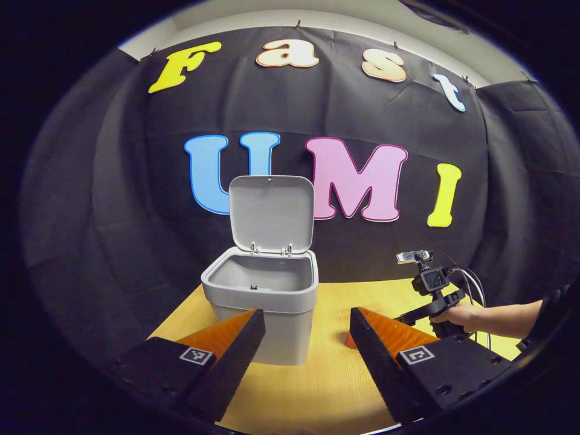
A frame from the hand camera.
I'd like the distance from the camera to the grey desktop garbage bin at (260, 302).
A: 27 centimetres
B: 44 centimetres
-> A
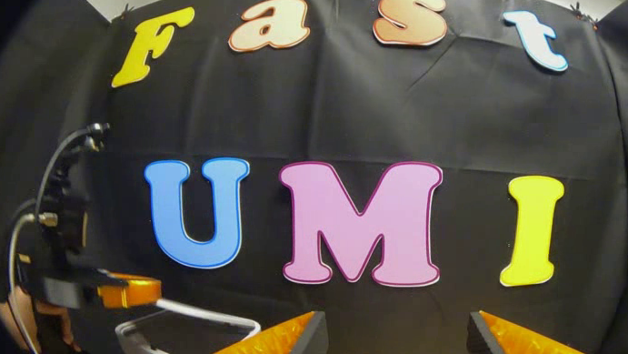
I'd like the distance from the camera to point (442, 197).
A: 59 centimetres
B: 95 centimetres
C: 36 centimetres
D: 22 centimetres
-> A
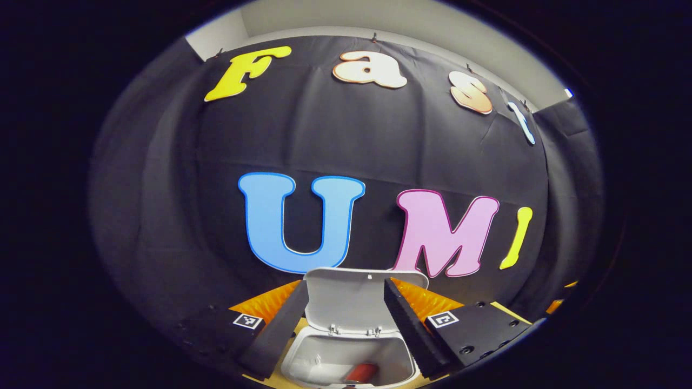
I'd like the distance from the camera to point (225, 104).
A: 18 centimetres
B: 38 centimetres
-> B
